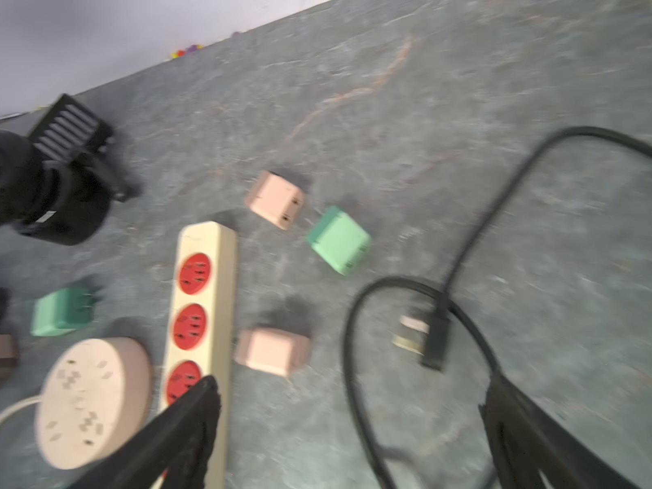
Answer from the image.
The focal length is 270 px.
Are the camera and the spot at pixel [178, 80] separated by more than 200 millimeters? yes
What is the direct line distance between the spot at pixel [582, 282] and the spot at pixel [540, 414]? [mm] Roughly 187 millimeters in a straight line.
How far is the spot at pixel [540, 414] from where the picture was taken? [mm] Maybe 68 millimeters.
